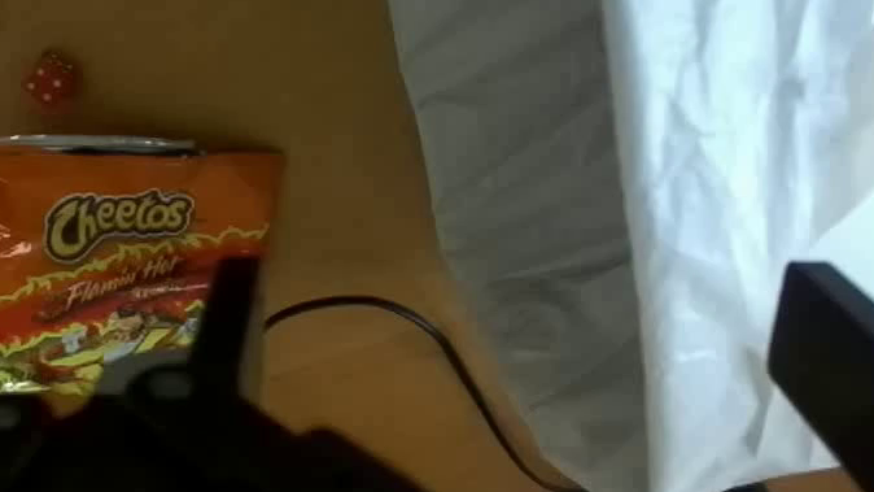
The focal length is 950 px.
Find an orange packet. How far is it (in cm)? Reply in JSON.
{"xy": [117, 258], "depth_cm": 38.3}
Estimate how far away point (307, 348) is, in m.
0.436
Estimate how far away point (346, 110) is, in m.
0.391
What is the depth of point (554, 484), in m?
0.467
